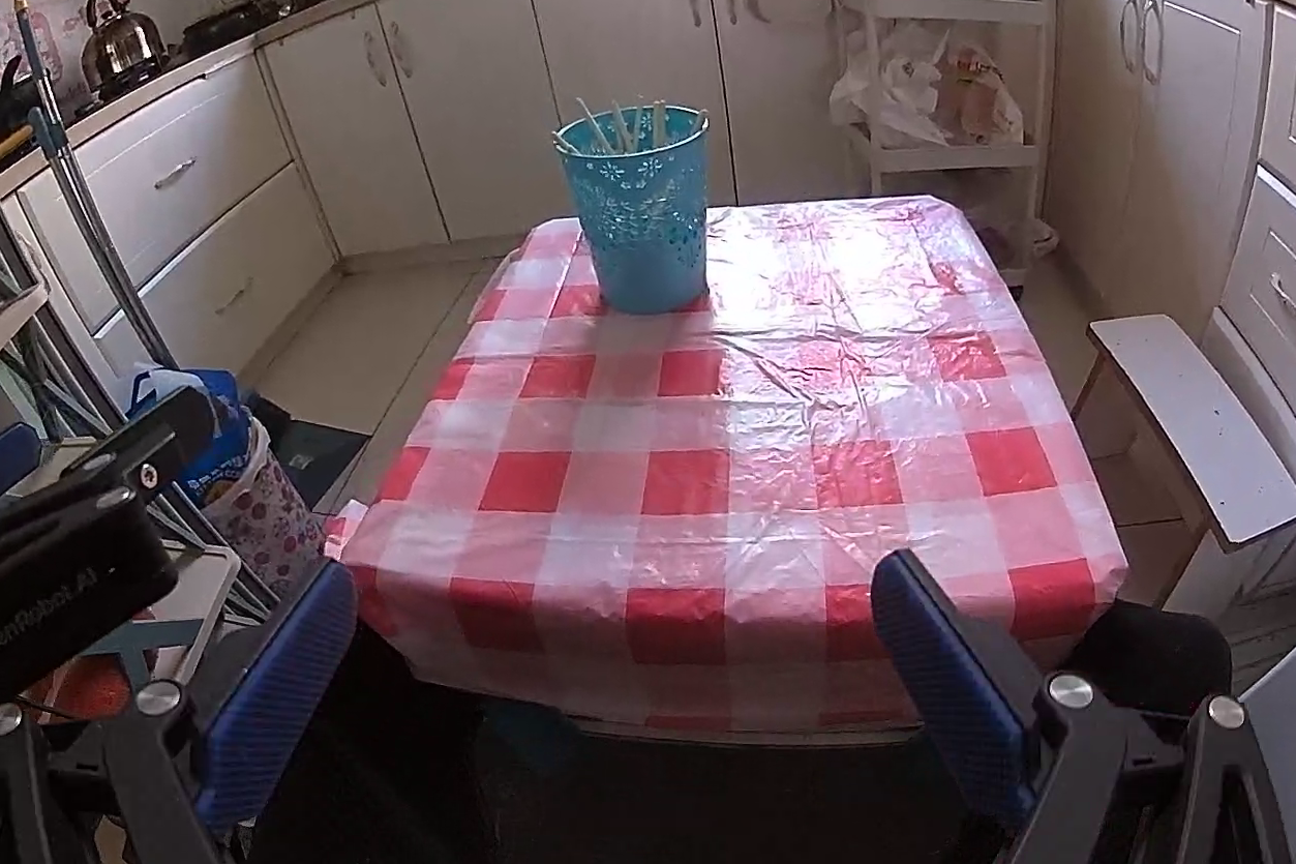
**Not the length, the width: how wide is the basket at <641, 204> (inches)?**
About 4.3 in, judging by the image.

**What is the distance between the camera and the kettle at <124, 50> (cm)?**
I'd estimate 108.3 cm.

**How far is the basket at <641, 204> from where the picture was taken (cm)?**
Close to 49.4 cm.

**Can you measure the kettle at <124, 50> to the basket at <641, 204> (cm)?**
roughly 157.0 cm

